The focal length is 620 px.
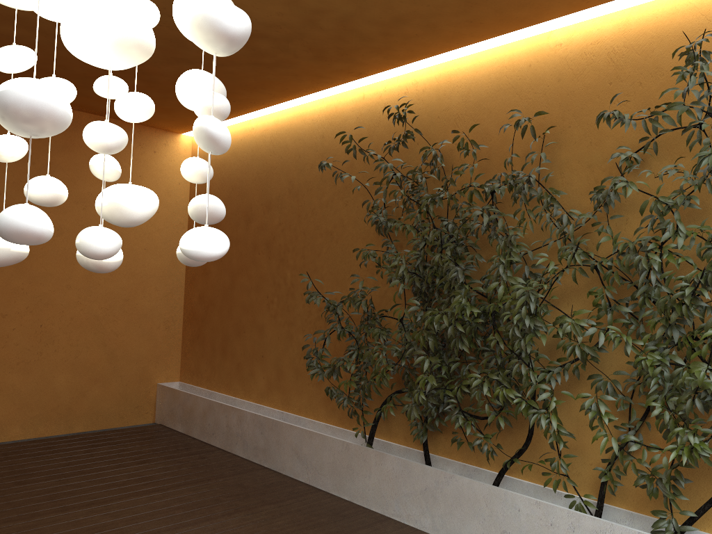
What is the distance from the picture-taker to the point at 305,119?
518 cm

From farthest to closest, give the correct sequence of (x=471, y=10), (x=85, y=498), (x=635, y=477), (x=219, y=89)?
(x=85, y=498), (x=471, y=10), (x=635, y=477), (x=219, y=89)

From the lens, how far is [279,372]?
5.25m

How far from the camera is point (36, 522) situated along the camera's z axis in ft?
11.8

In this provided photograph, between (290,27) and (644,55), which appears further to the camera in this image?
(290,27)

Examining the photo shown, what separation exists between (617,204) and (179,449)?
4.02 m

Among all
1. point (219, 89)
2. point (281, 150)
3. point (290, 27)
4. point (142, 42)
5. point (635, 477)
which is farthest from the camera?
point (281, 150)

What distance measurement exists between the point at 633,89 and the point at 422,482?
2.53 m

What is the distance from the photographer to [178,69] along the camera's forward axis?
4498 mm

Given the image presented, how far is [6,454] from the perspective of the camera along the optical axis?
4.94 metres

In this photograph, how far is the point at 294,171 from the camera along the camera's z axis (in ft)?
17.2

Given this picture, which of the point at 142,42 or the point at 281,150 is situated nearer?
the point at 142,42

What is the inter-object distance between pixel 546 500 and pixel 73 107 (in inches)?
200

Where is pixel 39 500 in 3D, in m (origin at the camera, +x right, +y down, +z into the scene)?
(-2.04, 1.50, 3.96)

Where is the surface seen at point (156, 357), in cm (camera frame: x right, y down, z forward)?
(-204, 92, 630)

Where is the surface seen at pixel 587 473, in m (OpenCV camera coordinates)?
(1.23, 1.10, 3.28)

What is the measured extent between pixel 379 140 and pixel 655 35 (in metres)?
1.96

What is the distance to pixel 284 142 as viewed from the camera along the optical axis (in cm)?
538

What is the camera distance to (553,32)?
11.7ft

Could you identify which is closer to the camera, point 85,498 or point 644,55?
point 644,55

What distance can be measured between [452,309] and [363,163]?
1.72 m

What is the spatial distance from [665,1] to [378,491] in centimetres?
327

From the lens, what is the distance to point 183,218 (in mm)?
6500
